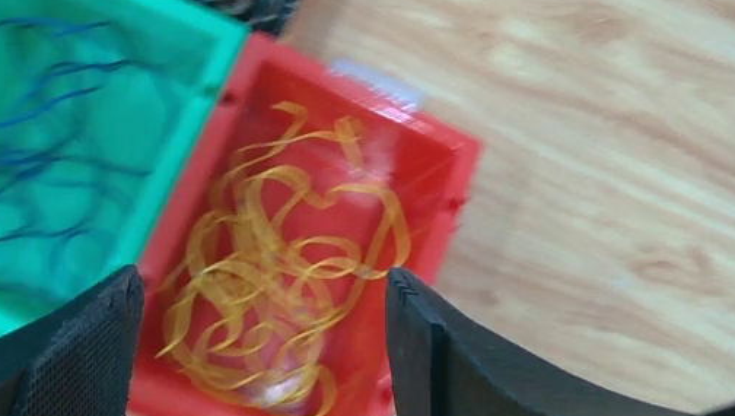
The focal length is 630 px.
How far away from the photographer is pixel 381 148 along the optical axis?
1.030 ft

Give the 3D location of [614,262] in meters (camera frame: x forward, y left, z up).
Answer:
(0.396, -0.146, -0.032)

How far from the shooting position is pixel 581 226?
0.395 m

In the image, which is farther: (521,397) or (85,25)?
(85,25)

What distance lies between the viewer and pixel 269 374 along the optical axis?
1.066ft

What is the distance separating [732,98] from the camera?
0.440 m

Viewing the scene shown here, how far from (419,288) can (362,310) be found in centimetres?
19.8

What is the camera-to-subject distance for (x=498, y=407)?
0.236 ft

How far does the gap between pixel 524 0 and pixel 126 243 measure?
296 mm

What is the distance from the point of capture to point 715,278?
0.412 m

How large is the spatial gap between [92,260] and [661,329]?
33.0 cm

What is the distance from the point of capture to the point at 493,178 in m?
0.385

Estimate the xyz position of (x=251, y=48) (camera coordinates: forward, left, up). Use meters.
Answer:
(0.277, 0.053, 0.071)

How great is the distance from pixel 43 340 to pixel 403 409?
0.067 metres

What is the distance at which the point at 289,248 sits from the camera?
34.1 cm

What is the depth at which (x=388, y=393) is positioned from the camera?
26.4 cm

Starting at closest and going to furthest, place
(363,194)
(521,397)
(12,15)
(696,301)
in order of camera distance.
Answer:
1. (521,397)
2. (12,15)
3. (363,194)
4. (696,301)

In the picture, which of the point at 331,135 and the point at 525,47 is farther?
the point at 525,47

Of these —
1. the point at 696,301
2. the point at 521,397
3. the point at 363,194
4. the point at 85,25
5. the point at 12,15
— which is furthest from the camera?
the point at 696,301

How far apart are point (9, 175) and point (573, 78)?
0.339m

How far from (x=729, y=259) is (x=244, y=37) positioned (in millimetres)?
330

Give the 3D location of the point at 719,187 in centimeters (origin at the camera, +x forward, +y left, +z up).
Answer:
(42.5, -22.0, 1.3)

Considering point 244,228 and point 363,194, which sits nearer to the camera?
point 244,228
